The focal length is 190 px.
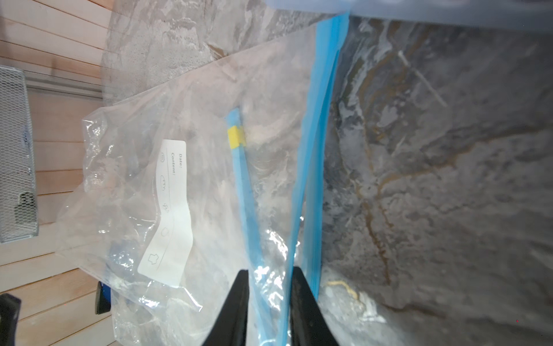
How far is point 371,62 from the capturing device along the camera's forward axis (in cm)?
8.3

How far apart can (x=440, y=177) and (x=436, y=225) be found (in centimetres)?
1.7

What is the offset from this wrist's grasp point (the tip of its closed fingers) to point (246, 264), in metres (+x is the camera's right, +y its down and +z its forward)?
(-0.015, 0.017, 0.054)

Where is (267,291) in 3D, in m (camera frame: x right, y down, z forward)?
(0.001, 0.080, 0.138)

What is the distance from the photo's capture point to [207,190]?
0.171 m

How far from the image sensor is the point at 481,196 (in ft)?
0.210

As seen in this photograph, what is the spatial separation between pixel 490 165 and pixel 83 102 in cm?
80.0

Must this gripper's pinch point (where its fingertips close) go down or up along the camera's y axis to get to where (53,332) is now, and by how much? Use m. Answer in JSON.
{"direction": "down", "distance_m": 0.310}

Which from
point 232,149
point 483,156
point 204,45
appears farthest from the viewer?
point 204,45

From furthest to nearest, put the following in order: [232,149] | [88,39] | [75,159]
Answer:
[75,159] > [88,39] > [232,149]

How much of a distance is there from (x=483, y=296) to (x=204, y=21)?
0.225 m

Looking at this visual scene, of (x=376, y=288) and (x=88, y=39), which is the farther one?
(x=88, y=39)

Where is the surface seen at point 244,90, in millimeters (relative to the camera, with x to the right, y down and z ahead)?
(-15, -53, 138)

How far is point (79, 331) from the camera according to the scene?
1.608ft

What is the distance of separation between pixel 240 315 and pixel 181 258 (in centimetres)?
14.8

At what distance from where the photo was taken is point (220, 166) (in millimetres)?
160

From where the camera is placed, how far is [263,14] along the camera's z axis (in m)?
0.121

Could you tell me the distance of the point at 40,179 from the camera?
1.575 ft

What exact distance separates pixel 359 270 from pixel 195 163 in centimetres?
15.0

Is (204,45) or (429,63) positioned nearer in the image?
(429,63)

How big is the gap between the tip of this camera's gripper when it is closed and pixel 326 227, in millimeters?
40

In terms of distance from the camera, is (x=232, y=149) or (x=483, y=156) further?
(x=232, y=149)

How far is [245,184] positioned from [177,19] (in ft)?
0.590

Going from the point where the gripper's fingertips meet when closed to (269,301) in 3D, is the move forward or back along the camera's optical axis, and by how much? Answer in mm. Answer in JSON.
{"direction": "forward", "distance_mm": 43}

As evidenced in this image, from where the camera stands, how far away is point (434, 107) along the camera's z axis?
0.070m

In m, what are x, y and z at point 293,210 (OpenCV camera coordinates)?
(0.017, 0.022, 0.117)

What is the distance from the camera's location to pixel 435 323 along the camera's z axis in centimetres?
7.4
